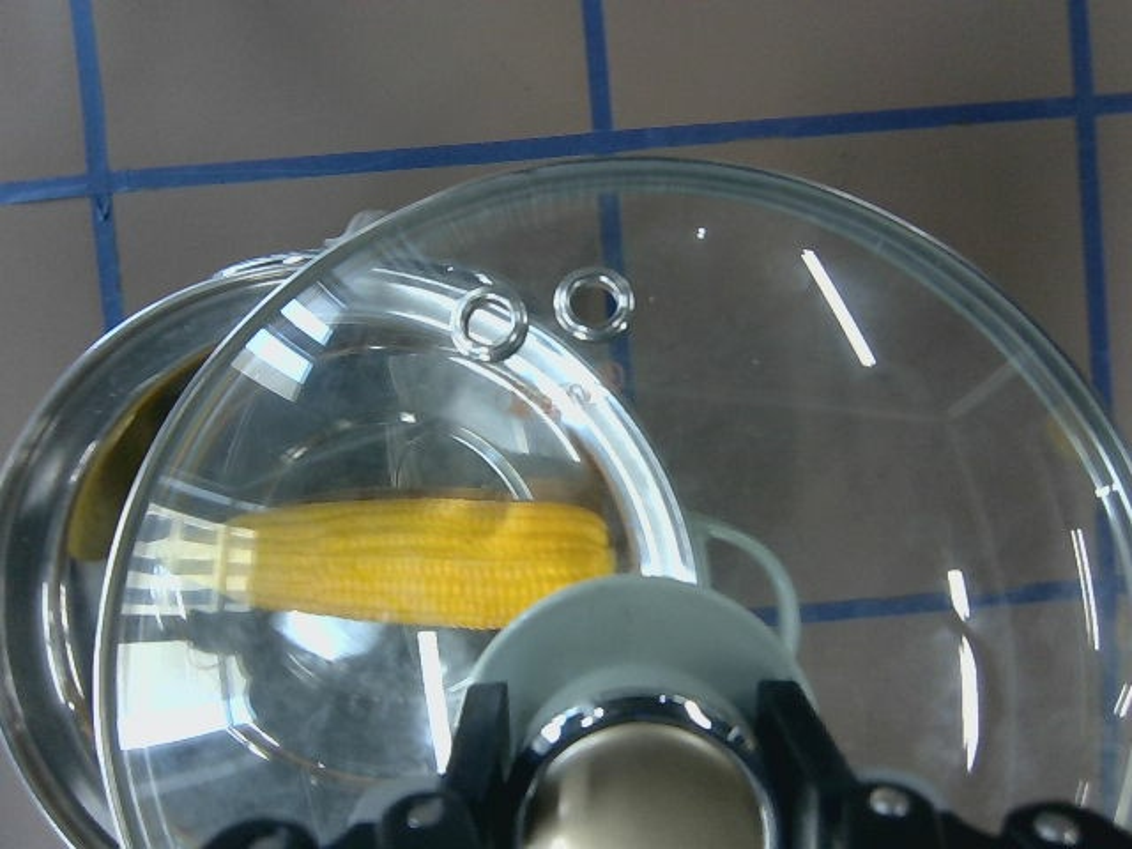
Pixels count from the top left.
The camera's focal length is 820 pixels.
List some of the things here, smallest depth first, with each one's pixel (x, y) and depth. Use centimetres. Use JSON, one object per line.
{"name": "yellow corn cob", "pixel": [462, 563], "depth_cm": 26.2}
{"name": "stainless steel pot", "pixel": [66, 480], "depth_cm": 31.7}

